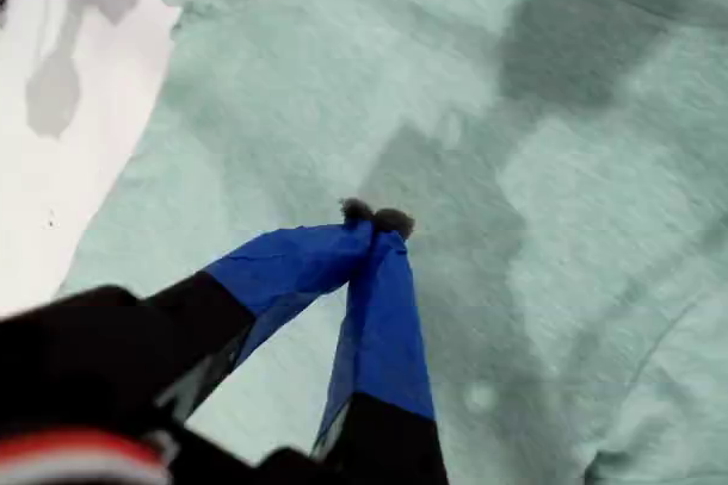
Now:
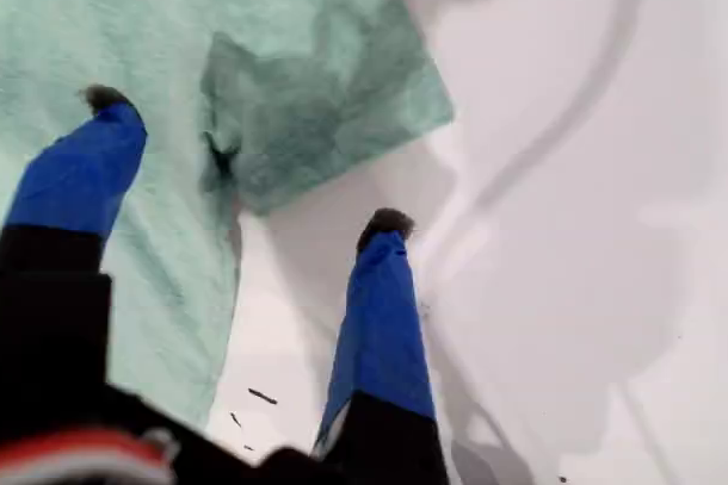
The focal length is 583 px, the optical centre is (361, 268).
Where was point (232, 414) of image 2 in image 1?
out of view
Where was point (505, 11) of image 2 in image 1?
out of view
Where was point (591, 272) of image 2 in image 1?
out of view
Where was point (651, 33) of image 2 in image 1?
out of view
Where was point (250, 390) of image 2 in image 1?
out of view
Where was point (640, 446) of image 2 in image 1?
out of view
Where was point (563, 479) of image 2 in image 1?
out of view
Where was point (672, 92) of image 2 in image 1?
out of view
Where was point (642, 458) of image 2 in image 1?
out of view
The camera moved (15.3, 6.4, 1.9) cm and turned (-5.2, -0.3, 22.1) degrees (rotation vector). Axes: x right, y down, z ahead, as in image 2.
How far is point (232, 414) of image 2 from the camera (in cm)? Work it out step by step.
In image 1: out of view, so can't triangulate
Depth by eye ≈ 29.0 cm
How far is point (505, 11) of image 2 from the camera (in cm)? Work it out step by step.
In image 1: out of view, so can't triangulate
Depth by eye ≈ 18.1 cm
